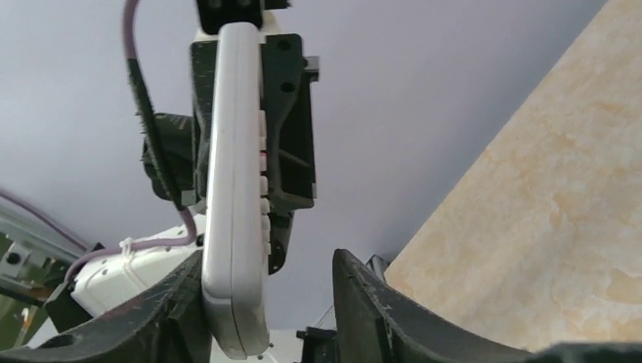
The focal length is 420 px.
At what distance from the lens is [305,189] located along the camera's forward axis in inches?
9.07

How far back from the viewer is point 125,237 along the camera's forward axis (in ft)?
2.475

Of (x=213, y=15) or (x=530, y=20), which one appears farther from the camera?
(x=530, y=20)

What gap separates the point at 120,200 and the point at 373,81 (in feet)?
1.578

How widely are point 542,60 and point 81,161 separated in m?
0.763

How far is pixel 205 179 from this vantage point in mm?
167

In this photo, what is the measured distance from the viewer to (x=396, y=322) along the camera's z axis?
8.4 centimetres

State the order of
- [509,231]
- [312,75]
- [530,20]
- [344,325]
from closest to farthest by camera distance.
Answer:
[344,325] < [312,75] < [509,231] < [530,20]

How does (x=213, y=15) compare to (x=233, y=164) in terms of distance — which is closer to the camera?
(x=233, y=164)

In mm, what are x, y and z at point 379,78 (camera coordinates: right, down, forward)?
(90, -161, 679)

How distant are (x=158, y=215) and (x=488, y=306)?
54.6 centimetres

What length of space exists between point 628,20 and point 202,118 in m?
0.572

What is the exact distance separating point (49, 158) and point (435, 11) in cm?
66.9

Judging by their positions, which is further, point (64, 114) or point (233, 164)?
point (64, 114)

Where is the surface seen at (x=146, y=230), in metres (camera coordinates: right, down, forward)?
(-0.322, 0.091, 0.749)

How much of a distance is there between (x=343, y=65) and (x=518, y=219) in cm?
33.4

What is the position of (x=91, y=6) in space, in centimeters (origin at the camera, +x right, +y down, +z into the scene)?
(-33.9, -25.9, 60.3)

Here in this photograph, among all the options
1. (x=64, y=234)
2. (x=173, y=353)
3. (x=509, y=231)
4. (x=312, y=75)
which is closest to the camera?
(x=173, y=353)

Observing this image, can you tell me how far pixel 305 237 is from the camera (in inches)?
30.73

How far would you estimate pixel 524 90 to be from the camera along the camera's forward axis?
697 mm

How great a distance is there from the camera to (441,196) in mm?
762

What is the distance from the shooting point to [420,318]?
3.42 inches

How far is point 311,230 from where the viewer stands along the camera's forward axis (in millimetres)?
776
